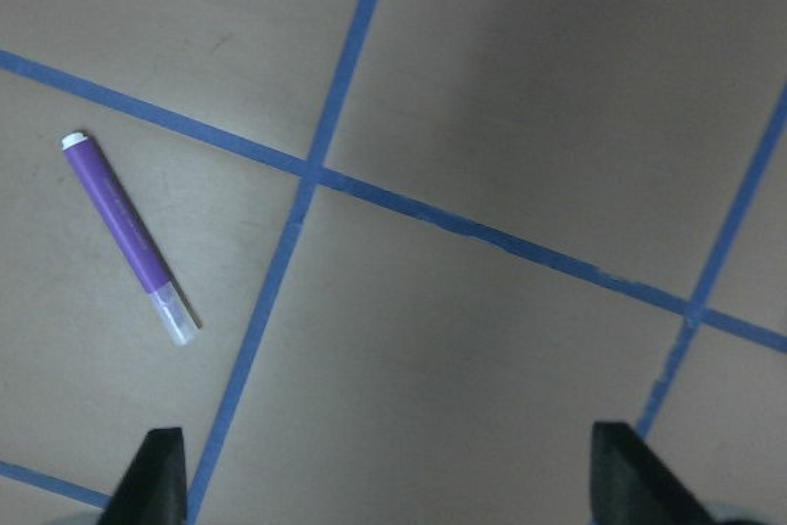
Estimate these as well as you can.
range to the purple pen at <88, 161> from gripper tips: 267 mm
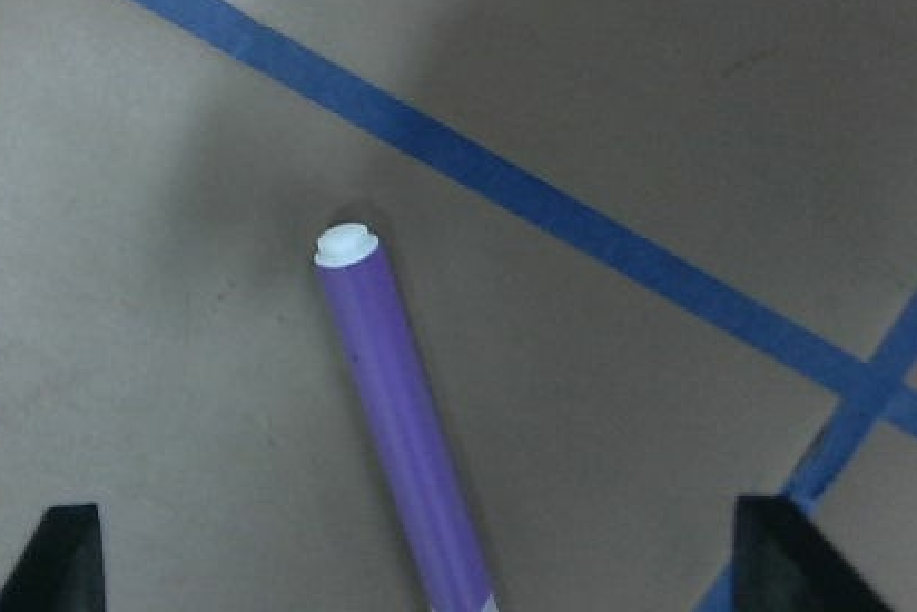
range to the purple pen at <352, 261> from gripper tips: 76 mm
